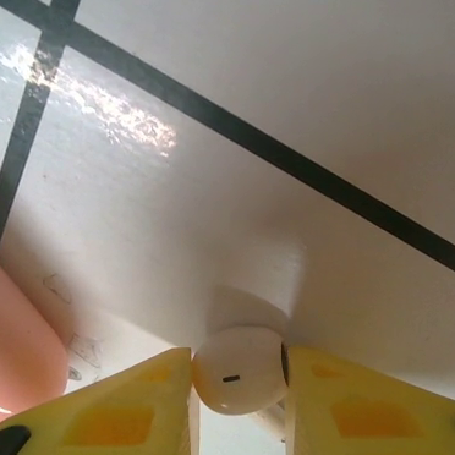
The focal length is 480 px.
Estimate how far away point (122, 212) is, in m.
0.09
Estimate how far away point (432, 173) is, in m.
0.07
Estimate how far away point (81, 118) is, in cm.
7.8
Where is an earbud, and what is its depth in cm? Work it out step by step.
Pixel: (236, 367)
Endpoints: (236, 328), (241, 413)
Size in the image = sqrt((241 - 236)^2 + (413 - 328)^2) = 85 px
Physical size ≈ 1.5 cm
Depth = focal length * physical size / size in the image = 480 * 1.5 / 85 = 8.5 cm
